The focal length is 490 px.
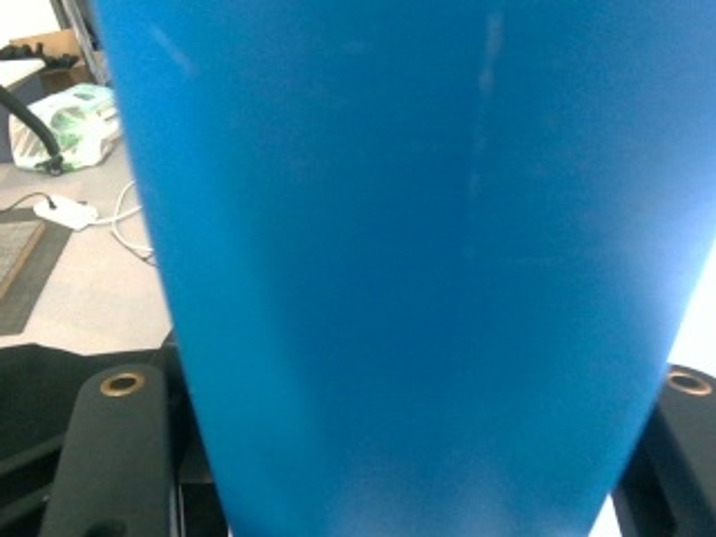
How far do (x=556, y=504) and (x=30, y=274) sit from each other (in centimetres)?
167.1

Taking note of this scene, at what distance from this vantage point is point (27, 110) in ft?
6.040

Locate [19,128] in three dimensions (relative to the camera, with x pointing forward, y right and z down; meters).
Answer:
(1.954, -1.425, -0.589)

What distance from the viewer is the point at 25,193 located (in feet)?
5.923

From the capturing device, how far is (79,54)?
2.482m

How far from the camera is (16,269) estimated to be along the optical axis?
55.37 inches

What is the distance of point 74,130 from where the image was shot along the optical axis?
6.572ft

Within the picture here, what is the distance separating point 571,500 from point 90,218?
182.4 cm

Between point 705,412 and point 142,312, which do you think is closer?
point 705,412

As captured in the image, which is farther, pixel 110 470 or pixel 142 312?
pixel 142 312

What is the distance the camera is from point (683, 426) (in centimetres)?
6.9

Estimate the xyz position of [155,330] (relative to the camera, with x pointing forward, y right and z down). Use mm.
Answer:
(1171, -499, 152)

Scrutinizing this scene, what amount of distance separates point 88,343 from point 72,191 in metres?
0.915

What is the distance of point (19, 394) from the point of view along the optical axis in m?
0.291

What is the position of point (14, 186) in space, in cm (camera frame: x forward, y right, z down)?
(186.7, -137.9, -32.9)

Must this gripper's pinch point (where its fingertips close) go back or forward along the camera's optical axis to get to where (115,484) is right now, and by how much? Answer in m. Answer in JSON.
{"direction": "back", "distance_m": 0.056}

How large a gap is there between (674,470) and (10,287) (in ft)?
5.471

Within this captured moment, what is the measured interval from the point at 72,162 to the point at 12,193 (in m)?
0.279

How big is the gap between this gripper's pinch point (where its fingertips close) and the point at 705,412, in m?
0.064

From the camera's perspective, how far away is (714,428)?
6.9 centimetres

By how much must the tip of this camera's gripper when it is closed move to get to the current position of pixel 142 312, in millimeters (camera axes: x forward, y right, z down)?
(1108, -558, 106)

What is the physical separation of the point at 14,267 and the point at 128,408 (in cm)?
167.4

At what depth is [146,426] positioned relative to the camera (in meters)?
0.066

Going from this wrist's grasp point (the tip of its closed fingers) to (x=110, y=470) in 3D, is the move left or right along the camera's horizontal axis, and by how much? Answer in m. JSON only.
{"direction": "left", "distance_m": 0.033}
